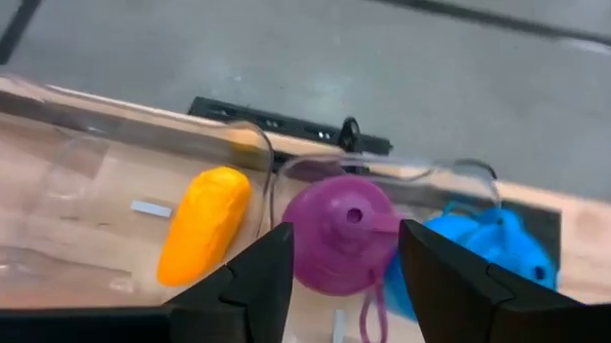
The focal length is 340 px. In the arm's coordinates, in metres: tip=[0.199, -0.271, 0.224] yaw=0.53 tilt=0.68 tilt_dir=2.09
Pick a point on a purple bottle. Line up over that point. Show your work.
Purple bottle: pixel (342, 235)
Going straight down, the gripper lands at: (346, 250)
Offset right in the picture ≈ -0.001 m
Offset up in the picture ≈ 0.005 m
Picture right, in the arm's axes = (cos(yaw), sin(yaw)) = (cos(0.53), sin(0.53)) = (0.863, 0.506)
Picture up, in the arm's axes = (-sin(yaw), cos(yaw)) = (-0.506, 0.863)
Move = offset right × picture right + offset up × picture up = -0.001 × (0.863, 0.506) + 0.005 × (-0.506, 0.863) = (-0.003, 0.004) m
Target = tip + move = (0.199, -0.271) + (-0.003, 0.004) = (0.196, -0.267) m
Distance to move = √((-0.003)² + 0.004²) = 0.005 m
Lined up before moving (within 0.02 m)? 0.005 < 0.02, so yes
